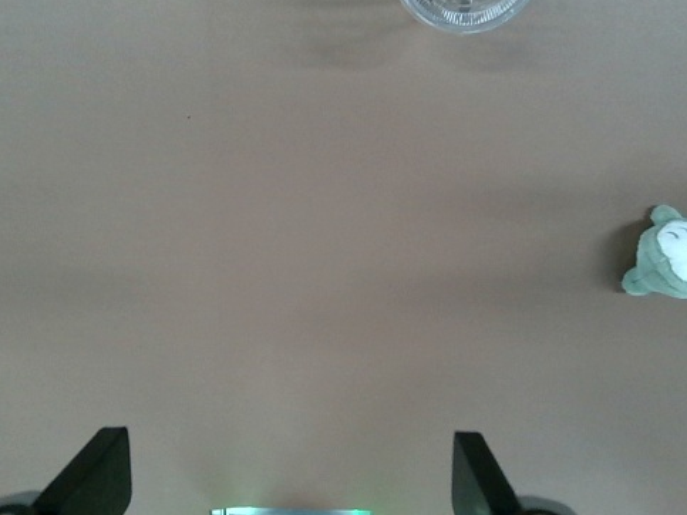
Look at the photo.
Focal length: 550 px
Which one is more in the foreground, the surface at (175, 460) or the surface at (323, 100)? The surface at (323, 100).
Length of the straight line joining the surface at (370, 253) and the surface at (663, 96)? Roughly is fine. Approximately 12 inches.
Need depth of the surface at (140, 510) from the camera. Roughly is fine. Approximately 27 inches.
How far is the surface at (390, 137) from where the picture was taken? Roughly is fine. Approximately 20 inches.
